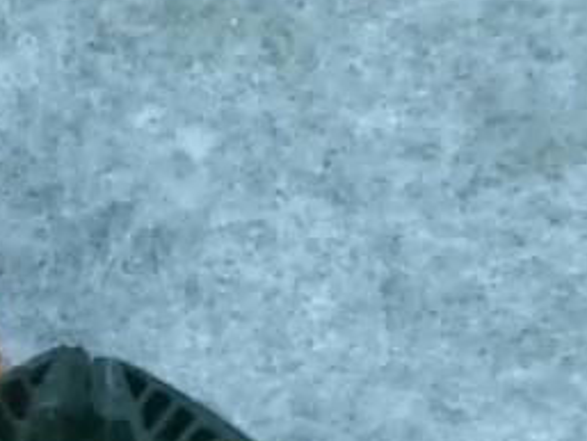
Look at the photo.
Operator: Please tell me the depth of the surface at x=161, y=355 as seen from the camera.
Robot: The depth is 13.6 cm.
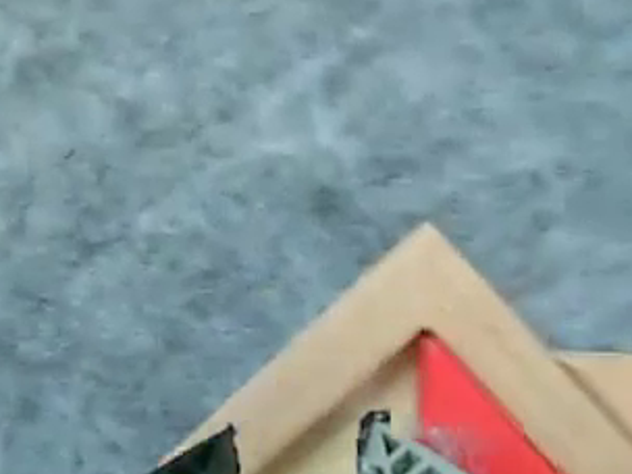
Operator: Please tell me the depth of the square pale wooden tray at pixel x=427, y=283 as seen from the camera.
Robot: The depth is 12.3 cm.
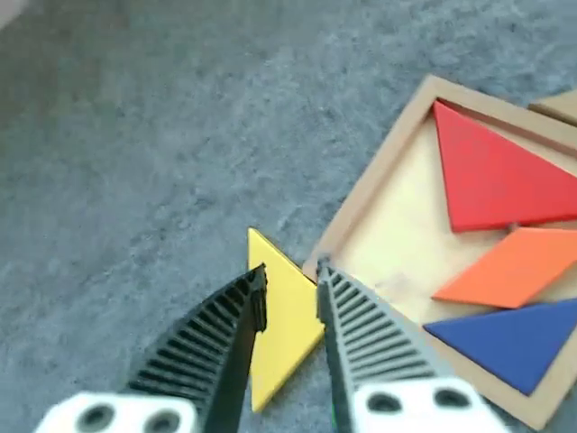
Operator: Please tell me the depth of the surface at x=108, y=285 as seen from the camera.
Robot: The depth is 26.2 cm.
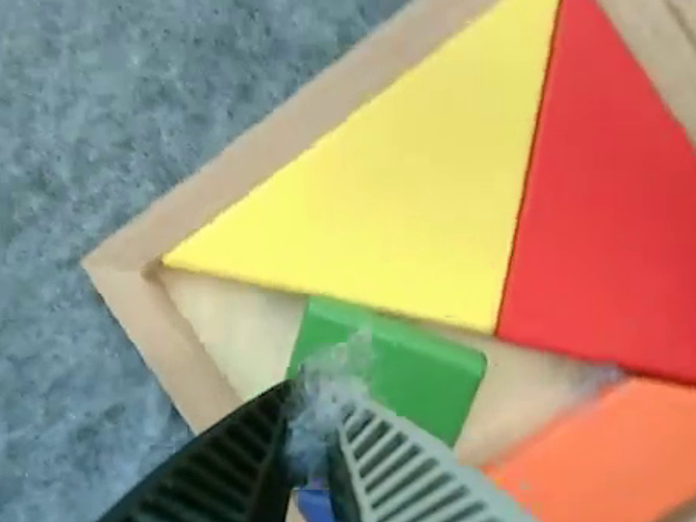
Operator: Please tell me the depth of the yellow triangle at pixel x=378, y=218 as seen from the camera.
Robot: The depth is 13.4 cm.
